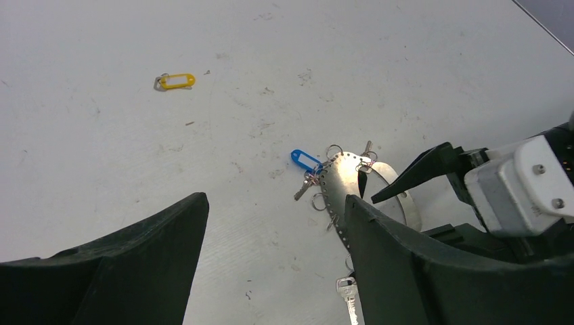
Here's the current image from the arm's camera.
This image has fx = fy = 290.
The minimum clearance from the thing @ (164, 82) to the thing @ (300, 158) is 18.2 cm.
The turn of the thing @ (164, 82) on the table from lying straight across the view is 8 degrees.
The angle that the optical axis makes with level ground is 65 degrees.
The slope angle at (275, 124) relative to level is 0 degrees.
